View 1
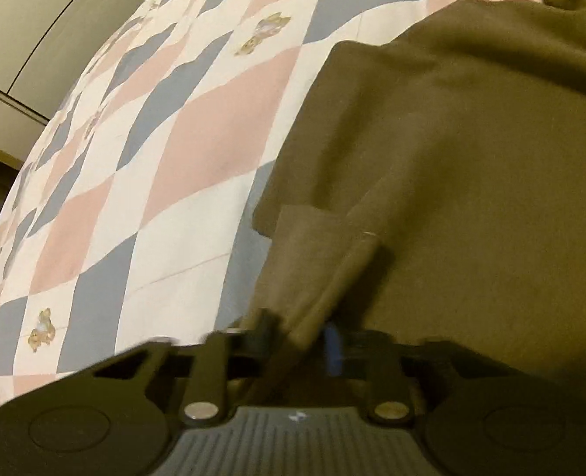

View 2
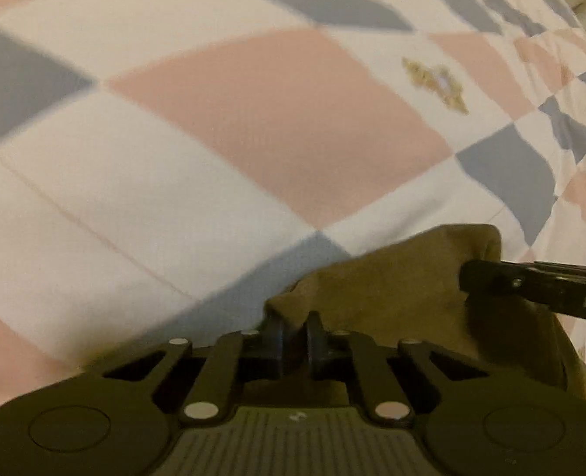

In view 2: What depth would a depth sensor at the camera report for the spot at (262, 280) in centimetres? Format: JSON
{"result_cm": 14.7}
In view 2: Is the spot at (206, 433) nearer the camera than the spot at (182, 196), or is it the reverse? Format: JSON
{"result": "spot at (206, 433)"}
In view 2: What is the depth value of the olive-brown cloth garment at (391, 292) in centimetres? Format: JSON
{"result_cm": 15.7}
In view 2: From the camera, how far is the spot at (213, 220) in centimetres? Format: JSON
{"result_cm": 14.1}
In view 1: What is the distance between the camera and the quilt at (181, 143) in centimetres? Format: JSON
{"result_cm": 28.8}
